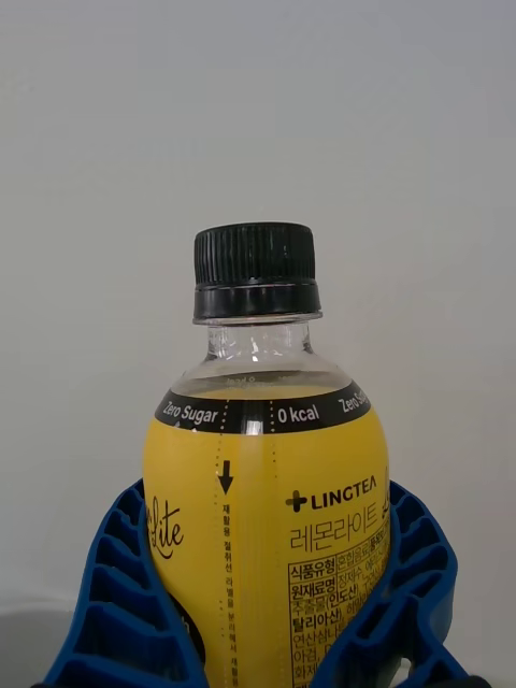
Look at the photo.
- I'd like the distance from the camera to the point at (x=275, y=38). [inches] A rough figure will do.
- about 9 inches
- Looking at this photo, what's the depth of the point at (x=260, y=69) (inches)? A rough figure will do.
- about 9 inches
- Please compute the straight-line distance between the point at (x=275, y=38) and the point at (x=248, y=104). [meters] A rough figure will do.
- about 0.04 meters
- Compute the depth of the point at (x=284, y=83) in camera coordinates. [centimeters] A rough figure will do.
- about 22 centimeters
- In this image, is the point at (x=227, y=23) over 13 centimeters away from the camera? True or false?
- true
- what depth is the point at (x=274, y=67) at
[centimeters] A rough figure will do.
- about 22 centimeters
